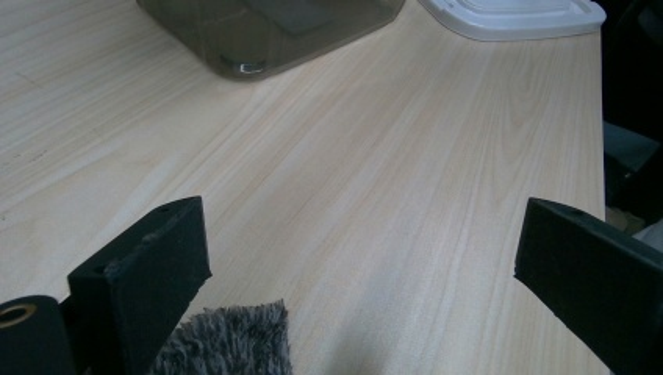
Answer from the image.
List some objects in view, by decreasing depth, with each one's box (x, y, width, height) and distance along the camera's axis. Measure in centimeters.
- gray translucent plastic container: [138, 0, 267, 80]; 19.5 cm
- gray fluffy cloth: [149, 302, 143, 73]; 11.2 cm

